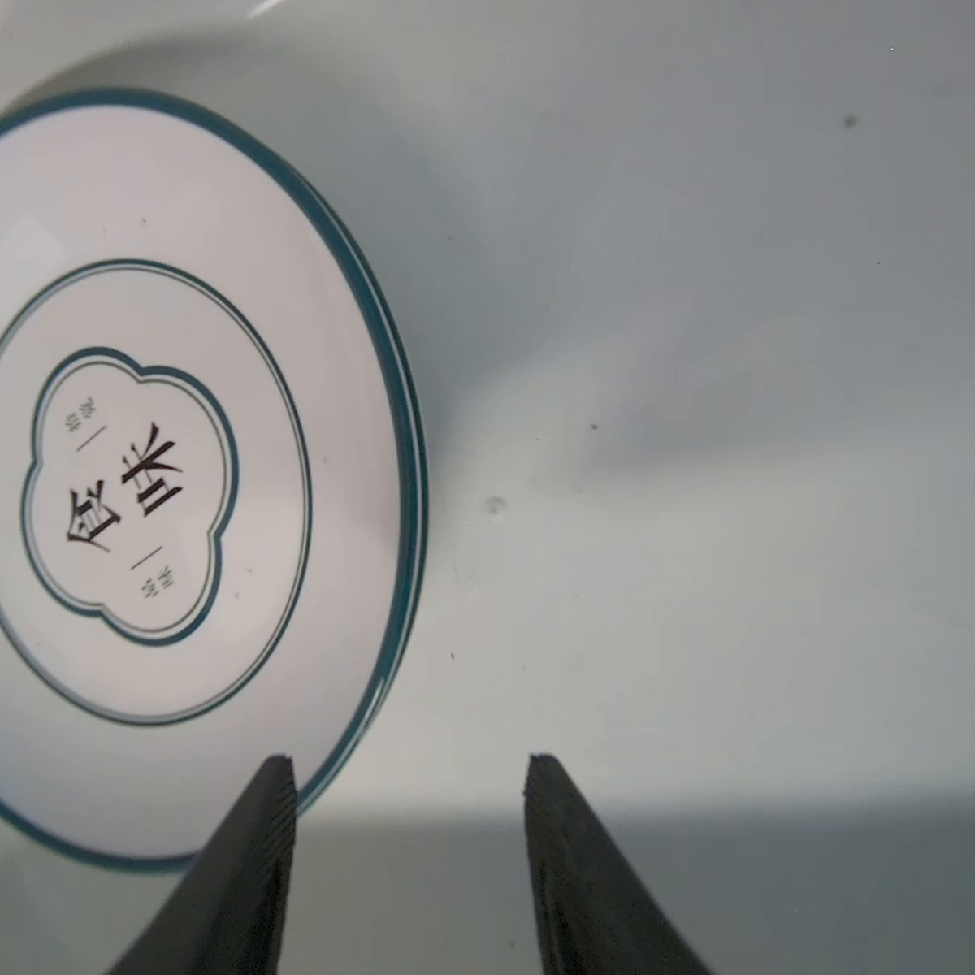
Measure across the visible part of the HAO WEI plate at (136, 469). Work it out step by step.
Physical size ≈ 18.7 cm
Edges: (106, 92), (166, 864)
Apparent size = √((166 - 106)² + (864 - 92)²) = 774 px
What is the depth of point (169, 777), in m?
0.156
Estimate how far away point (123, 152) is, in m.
0.140
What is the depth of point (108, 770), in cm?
16.1
